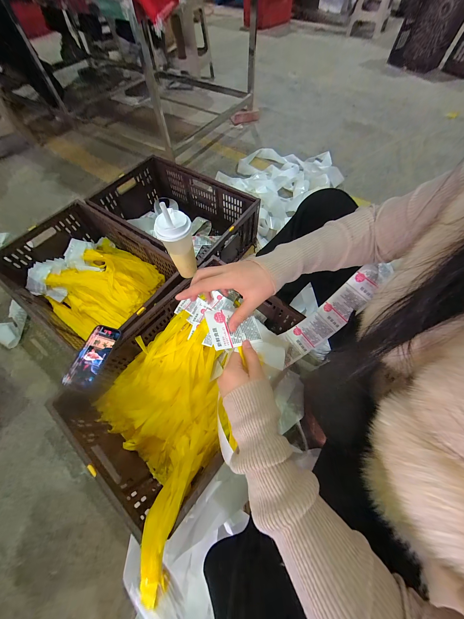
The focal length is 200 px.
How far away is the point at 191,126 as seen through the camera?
1.626m

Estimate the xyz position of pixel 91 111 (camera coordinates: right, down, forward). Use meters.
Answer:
(-1.198, -1.689, 1.735)

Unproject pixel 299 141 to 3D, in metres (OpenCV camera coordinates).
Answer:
(0.456, -1.137, 1.381)

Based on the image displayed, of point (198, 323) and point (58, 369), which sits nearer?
point (198, 323)

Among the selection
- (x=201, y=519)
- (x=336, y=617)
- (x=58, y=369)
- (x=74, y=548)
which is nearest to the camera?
(x=336, y=617)

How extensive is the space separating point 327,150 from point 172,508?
180.2 centimetres

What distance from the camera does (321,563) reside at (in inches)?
6.60

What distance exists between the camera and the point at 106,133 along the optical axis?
133.4 cm

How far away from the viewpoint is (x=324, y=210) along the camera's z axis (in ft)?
1.501

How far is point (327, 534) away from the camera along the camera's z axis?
179mm

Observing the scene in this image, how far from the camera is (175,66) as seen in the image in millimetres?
1792

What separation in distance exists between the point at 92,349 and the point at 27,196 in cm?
157.8

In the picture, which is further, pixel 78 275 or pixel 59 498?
pixel 78 275

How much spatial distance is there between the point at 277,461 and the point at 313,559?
0.070m

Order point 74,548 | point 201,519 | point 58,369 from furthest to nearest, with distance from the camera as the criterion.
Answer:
point 58,369 → point 74,548 → point 201,519

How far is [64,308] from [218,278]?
86.2 centimetres

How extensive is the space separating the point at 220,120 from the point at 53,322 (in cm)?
159.6

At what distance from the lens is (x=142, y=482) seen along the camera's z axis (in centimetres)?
54.1

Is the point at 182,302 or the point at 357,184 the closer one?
the point at 182,302

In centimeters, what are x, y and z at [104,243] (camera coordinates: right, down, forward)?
(-58.8, -30.5, 93.5)

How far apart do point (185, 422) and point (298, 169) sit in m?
1.386

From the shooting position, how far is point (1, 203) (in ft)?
4.448

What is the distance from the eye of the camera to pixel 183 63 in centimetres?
178.2
